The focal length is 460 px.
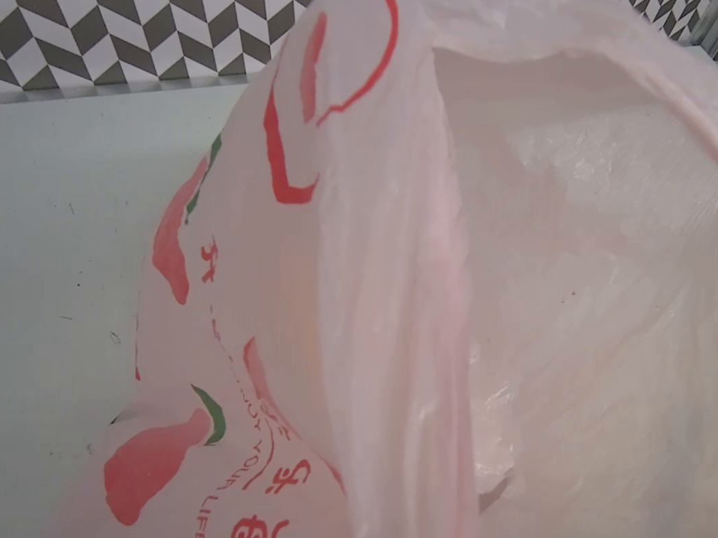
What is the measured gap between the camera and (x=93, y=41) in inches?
16.88

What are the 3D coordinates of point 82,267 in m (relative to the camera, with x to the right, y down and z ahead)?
(-0.184, 0.002, 0.335)

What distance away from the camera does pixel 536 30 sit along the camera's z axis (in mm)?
97

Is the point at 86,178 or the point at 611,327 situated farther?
the point at 86,178

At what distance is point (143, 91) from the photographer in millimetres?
461

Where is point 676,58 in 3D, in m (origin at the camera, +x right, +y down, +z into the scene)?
(0.062, -0.038, 0.088)

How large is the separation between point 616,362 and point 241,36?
1.347ft

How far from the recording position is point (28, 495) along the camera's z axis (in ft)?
0.817

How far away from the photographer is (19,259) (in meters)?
0.334

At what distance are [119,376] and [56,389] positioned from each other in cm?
3.2

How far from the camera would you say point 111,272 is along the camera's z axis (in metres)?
0.334

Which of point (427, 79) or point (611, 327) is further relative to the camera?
point (611, 327)

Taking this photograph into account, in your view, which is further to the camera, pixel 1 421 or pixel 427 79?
pixel 1 421

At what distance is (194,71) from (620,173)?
0.405 metres

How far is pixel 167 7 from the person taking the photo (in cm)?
42.7

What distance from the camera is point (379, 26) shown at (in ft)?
0.302

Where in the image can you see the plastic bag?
(584, 403)

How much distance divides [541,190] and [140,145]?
0.341 metres
